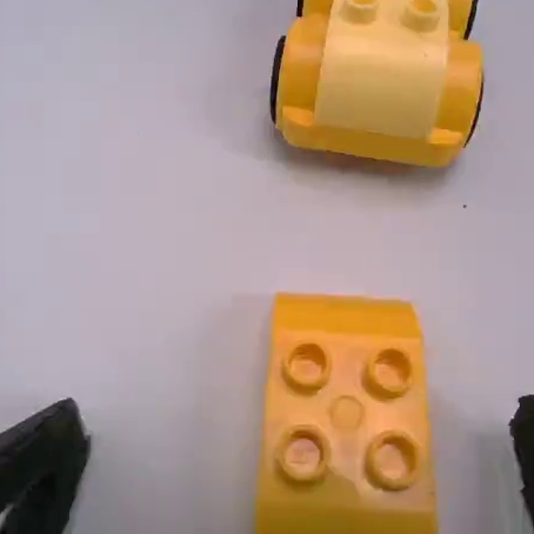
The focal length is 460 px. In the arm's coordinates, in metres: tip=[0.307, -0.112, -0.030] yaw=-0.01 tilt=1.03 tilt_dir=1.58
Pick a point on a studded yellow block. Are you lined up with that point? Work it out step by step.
Studded yellow block: at (347, 468)
Going straight down, the gripper lands at: (300, 422)
Error right in the image ≈ 0.009 m
Error up in the image ≈ -0.011 m
Image right, in the arm's axes = (cos(yaw), sin(yaw)) = (cos(-0.01), sin(-0.01)) = (1.000, -0.010)
Image up, in the arm's axes = (-sin(yaw), cos(yaw)) = (0.010, 1.000)
Move = error right * image right + error up * image up = 0.009 * (1.000, -0.010) + (-0.011) * (0.010, 1.000) = (0.009, -0.011) m
Target = tip + move = (0.307, -0.112) + (0.009, -0.011) = (0.316, -0.123) m
Distance to move = sqrt(0.009^2 + (-0.011)^2) = 0.014 m
Lined up (within 0.02 m)? 0.014 < 0.02, so yes
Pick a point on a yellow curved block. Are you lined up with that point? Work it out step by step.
Yellow curved block: at (378, 74)
Going straight down, the gripper lands at: (300, 422)
Error right in the image ≈ 0.021 m
Error up in the image ≈ 0.078 m
Image right, in the arm's axes = (cos(yaw), sin(yaw)) = (cos(-0.01), sin(-0.01)) = (1.000, -0.010)
Image up, in the arm's axes = (-sin(yaw), cos(yaw)) = (0.010, 1.000)
Move = error right * image right + error up * image up = 0.021 * (1.000, -0.010) + 0.078 * (0.010, 1.000) = (0.022, 0.078) m
Target = tip + move = (0.307, -0.112) + (0.022, 0.078) = (0.329, -0.034) m
Distance to move = sqrt(0.022^2 + 0.078^2) = 0.081 m
Lined up (within 0.02 m)? 0.081 >= 0.02, so no
